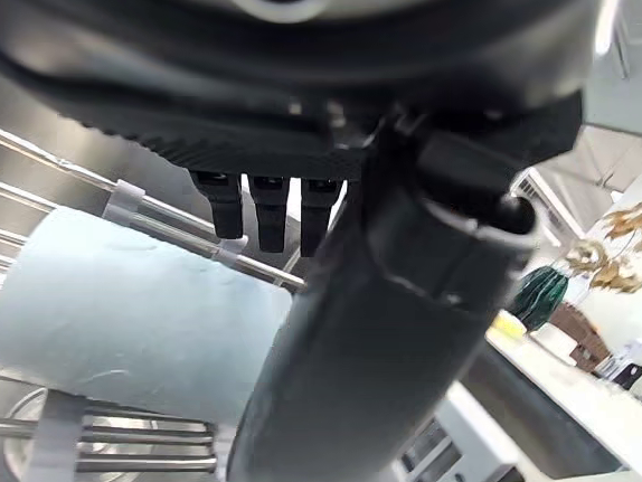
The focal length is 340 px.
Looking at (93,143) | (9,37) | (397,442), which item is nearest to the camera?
(9,37)

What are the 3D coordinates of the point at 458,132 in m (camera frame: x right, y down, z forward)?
(0.022, -0.017, 0.054)

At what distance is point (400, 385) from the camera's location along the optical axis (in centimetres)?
6.5

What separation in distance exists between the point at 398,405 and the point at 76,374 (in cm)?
13.1

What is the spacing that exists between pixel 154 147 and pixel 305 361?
5.2 centimetres

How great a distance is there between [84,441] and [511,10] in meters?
0.187

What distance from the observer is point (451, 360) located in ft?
0.206

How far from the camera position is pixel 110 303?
14.0 centimetres

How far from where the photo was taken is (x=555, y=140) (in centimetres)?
5.5

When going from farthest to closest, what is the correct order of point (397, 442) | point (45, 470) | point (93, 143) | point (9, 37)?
point (93, 143) > point (45, 470) > point (397, 442) > point (9, 37)

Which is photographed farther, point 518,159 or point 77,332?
point 77,332

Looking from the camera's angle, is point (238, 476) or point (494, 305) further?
point (238, 476)

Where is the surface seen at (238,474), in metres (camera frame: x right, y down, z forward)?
(-0.022, 0.062, 0.089)

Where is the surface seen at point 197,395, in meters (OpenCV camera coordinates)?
(-0.054, 0.067, 0.146)

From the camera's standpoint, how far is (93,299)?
0.138 meters

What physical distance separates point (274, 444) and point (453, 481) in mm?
200

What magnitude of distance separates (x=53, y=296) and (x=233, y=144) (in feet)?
0.392

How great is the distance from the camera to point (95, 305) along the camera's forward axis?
13.7 cm

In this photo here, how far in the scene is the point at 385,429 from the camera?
0.228 feet

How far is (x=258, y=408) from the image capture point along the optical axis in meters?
0.080

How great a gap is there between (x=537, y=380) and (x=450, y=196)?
567mm

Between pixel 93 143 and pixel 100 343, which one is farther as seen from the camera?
pixel 93 143

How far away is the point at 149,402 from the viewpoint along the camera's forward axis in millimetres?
139
